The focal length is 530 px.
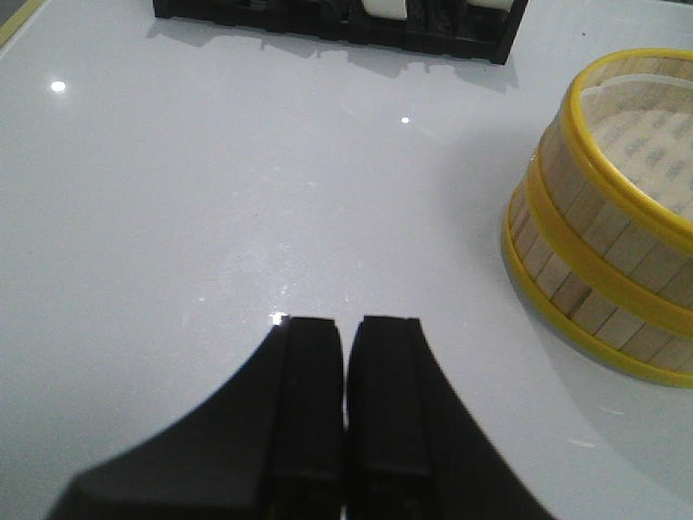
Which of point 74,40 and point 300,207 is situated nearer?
point 300,207

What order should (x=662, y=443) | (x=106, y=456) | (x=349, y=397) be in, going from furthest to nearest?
(x=662, y=443) > (x=106, y=456) > (x=349, y=397)

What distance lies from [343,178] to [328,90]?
13.0 cm

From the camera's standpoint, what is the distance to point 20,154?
1.436ft

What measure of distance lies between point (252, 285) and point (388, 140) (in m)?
0.21

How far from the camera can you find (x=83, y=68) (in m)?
0.52

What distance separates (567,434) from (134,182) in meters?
0.36

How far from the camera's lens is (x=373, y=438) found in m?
0.08

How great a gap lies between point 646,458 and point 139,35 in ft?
1.93

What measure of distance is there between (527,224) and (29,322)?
0.34 meters

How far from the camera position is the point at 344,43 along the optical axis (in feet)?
1.98

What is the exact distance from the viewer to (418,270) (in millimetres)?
404

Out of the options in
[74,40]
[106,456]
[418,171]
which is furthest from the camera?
[74,40]

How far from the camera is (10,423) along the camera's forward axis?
301 mm

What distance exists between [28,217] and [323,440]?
15.68 inches

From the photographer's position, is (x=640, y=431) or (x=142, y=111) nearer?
(x=640, y=431)

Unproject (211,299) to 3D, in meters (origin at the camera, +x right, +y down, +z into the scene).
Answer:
(-0.094, 0.044, 0.368)

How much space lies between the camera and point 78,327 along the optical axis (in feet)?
1.13

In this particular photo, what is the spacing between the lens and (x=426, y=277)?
0.40 meters

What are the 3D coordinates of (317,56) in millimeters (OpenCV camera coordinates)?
(-32, -196, 583)

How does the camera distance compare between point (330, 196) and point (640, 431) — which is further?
point (330, 196)

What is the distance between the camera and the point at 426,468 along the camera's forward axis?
7.2 centimetres

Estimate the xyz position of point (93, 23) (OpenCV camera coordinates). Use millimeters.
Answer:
(-273, -228, 576)
